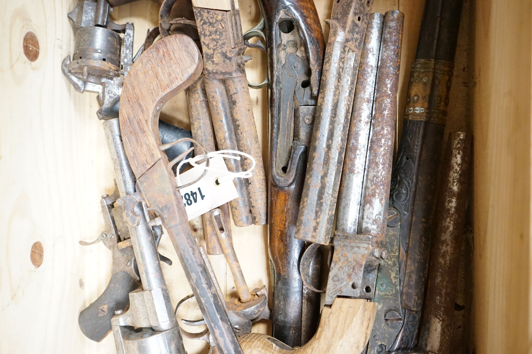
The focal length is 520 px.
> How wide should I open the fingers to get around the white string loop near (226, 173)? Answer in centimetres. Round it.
2 cm.
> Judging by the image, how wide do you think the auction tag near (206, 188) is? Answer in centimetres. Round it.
4 cm.
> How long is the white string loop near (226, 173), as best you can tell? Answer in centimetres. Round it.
6 cm.
